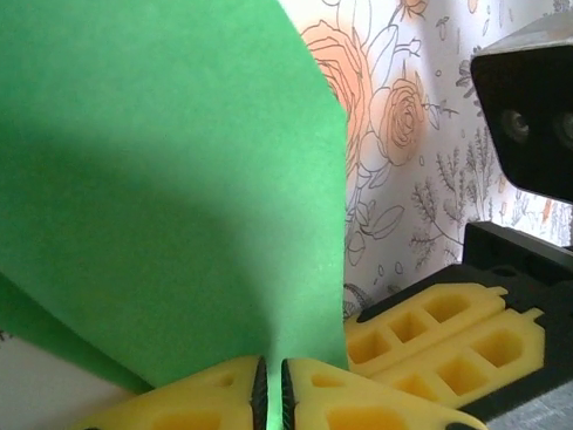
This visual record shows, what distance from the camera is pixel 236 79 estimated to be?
3.03 inches

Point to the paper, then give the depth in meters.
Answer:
(121,140), 0.065 meters

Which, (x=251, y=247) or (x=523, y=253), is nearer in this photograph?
(x=251, y=247)

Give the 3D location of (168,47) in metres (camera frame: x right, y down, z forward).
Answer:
(-0.018, -0.025, 0.067)

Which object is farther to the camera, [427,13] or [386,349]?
[427,13]

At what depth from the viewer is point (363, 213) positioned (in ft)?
0.43

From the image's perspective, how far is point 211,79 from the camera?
73 millimetres

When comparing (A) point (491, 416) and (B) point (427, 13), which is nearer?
(A) point (491, 416)

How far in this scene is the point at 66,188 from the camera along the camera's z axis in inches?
2.40

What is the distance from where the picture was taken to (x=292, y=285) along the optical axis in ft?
0.32

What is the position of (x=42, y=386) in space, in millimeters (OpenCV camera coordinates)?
(-36, 25, 66)

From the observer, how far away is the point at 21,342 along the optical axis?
6.3cm

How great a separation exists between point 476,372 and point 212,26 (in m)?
0.09

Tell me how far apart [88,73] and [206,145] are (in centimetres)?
2.2

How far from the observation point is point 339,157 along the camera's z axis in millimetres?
99

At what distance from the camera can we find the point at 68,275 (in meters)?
0.06

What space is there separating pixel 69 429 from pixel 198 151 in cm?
4.9

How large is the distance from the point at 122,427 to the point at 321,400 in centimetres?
3.0
